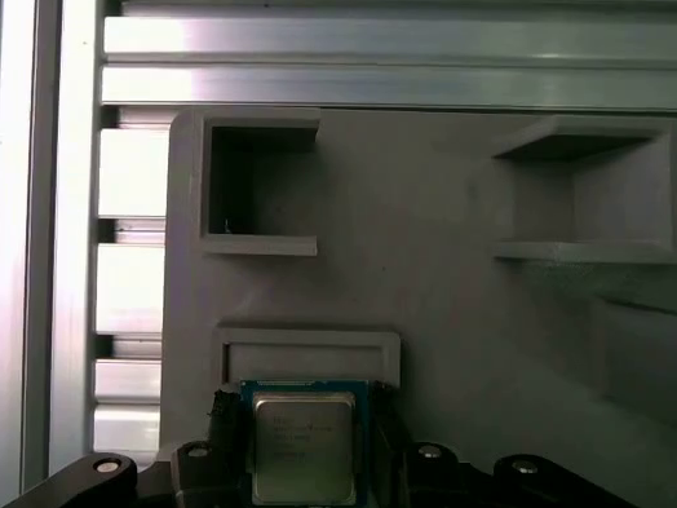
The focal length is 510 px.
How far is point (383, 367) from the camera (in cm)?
16.1
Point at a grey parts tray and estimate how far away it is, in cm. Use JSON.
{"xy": [516, 362], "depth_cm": 16.9}
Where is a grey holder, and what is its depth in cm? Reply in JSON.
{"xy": [597, 194], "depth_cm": 15.8}
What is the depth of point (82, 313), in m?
0.176
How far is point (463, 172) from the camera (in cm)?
17.2
